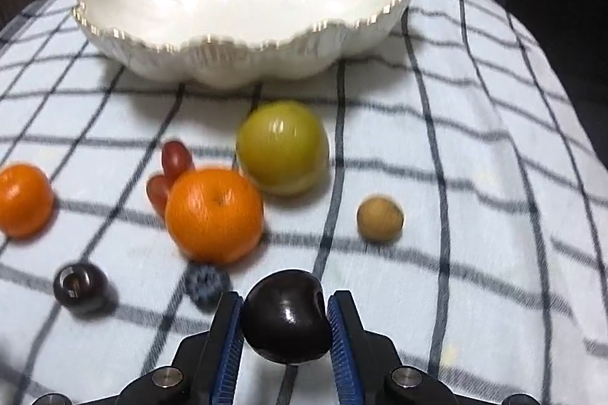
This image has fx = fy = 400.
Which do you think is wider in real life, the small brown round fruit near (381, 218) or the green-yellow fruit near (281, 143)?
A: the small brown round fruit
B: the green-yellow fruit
B: the green-yellow fruit

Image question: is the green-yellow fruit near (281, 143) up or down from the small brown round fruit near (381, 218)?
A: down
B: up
B: up

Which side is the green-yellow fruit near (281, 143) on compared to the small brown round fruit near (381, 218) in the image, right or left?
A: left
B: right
A: left

